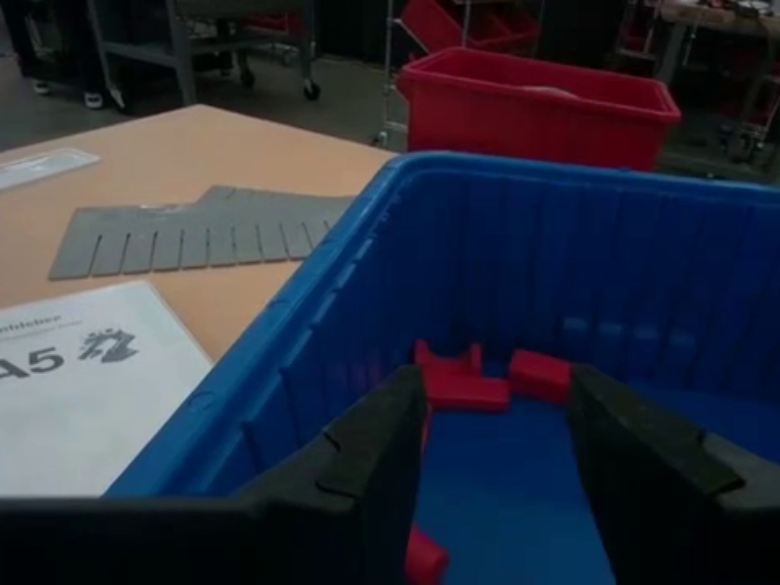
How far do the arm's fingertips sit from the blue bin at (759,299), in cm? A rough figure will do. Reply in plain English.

The straight-line distance between the gripper tips and the blue bin is 35 cm.

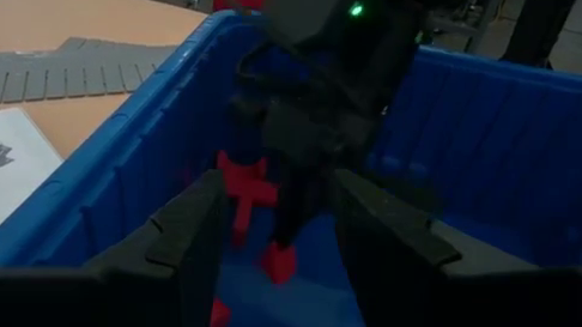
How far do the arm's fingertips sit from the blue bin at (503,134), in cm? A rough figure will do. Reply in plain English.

The straight-line distance between the gripper tips and the blue bin is 35 cm.

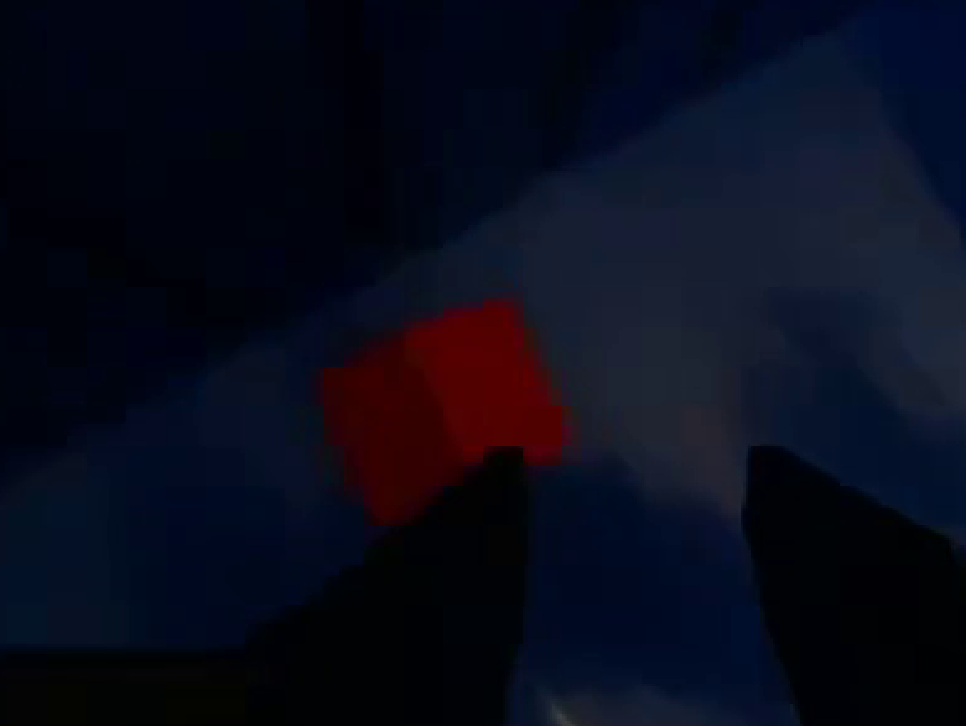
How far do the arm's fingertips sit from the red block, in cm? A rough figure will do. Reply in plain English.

The straight-line distance between the gripper tips and the red block is 3 cm.

